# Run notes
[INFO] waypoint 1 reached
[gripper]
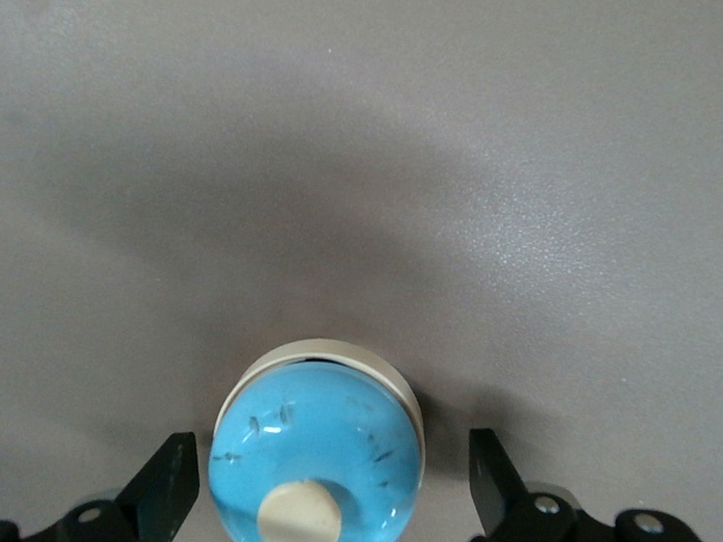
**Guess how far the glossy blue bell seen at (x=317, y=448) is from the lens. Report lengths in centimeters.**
about 11.3 cm

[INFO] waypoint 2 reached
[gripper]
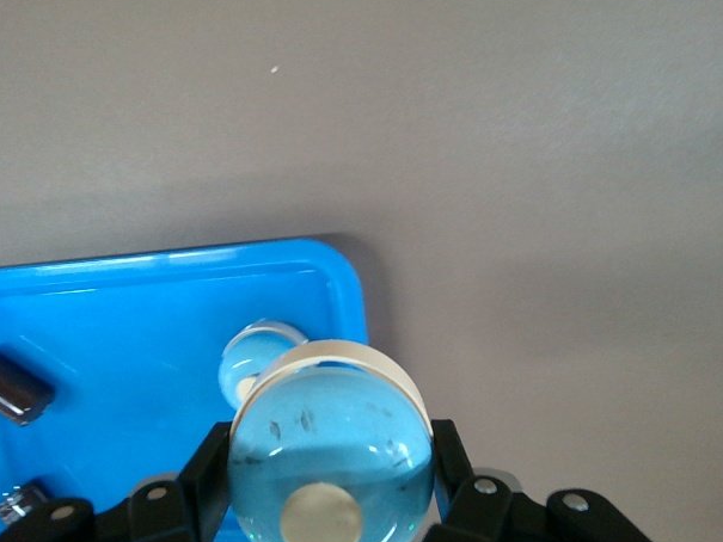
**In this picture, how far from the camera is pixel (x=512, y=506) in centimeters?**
about 10.6 cm

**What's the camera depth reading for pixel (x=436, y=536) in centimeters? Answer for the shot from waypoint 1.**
about 15.0 cm

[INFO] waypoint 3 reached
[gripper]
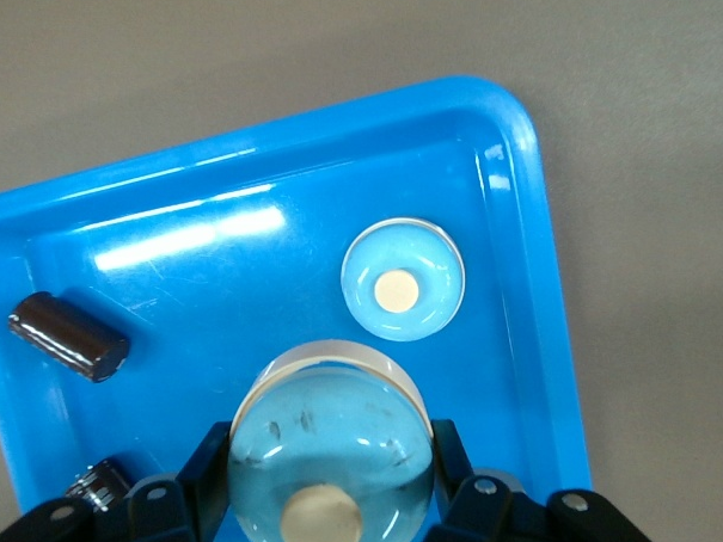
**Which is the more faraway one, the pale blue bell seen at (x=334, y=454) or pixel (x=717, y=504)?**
pixel (x=717, y=504)

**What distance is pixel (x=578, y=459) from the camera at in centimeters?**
about 21.4 cm

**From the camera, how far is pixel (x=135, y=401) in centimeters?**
about 28.9 cm

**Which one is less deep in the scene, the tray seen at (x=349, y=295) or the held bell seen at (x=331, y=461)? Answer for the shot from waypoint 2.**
the held bell

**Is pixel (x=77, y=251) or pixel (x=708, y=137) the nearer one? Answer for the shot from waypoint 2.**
pixel (x=708, y=137)

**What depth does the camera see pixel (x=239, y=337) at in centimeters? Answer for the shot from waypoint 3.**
about 27.0 cm

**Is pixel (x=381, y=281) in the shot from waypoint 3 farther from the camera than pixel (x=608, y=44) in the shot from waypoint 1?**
yes

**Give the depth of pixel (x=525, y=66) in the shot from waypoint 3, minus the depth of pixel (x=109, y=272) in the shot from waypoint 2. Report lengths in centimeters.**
-6.6 cm

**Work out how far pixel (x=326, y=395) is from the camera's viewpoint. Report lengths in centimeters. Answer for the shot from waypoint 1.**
about 11.8 cm

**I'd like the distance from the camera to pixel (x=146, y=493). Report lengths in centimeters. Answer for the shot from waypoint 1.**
about 11.5 cm

